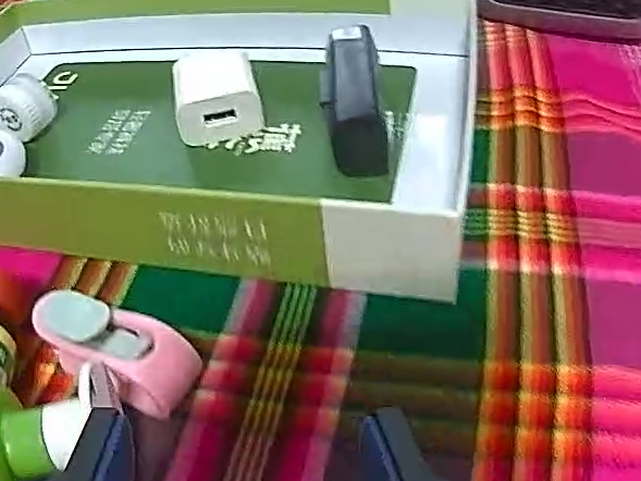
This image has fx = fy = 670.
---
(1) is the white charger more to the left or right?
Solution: left
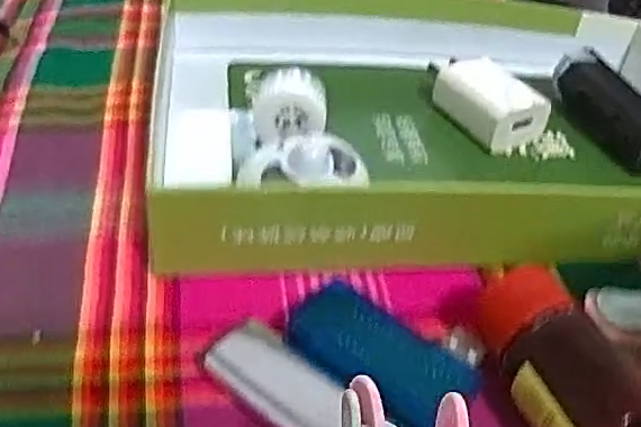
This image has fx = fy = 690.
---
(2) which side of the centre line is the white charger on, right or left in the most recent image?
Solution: right
